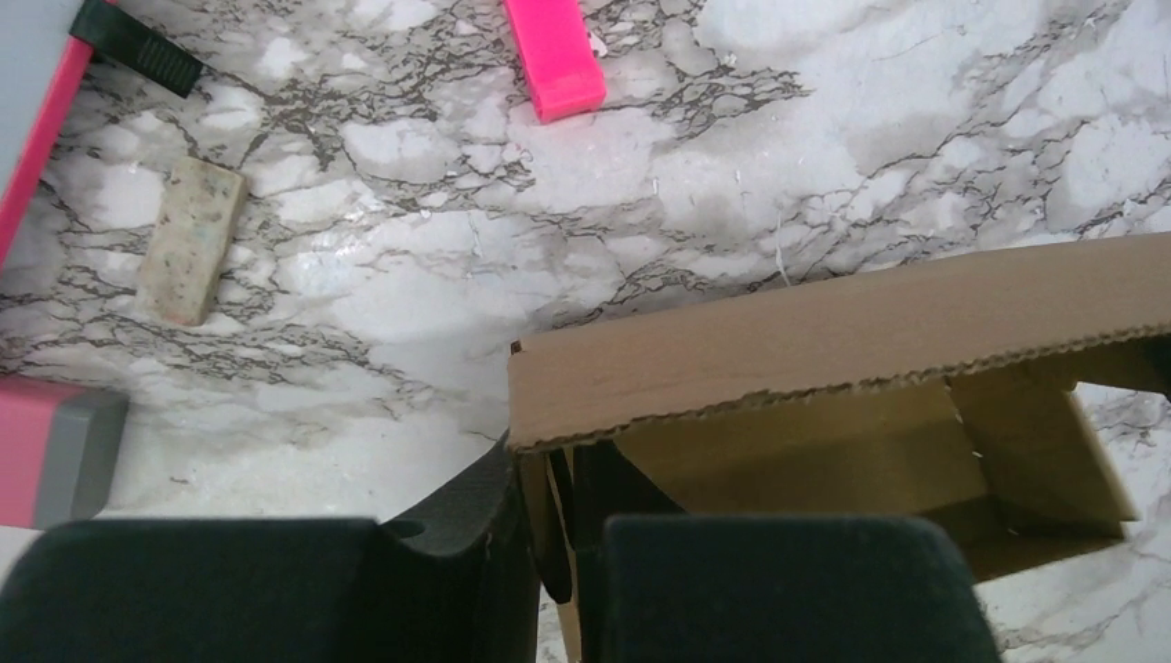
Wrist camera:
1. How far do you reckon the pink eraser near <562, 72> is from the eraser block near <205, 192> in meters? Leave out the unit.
0.126
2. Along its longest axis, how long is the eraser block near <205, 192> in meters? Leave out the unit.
0.053
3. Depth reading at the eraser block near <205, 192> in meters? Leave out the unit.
0.192
